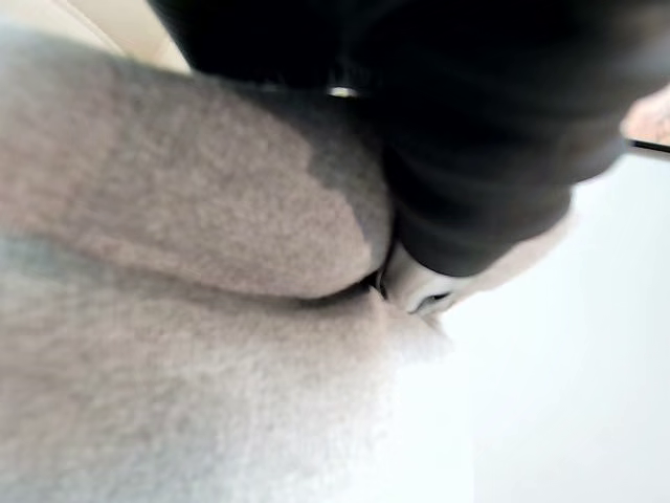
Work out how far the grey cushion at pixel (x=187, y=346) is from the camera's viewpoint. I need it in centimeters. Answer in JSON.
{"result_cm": 6.4}

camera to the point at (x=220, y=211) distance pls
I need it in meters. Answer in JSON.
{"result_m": 0.061}

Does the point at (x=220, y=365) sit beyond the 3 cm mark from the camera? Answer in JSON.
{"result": true}

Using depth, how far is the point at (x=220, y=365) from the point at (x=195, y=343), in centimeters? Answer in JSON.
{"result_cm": 0.7}

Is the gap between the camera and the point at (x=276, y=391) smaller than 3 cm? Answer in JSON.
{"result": false}

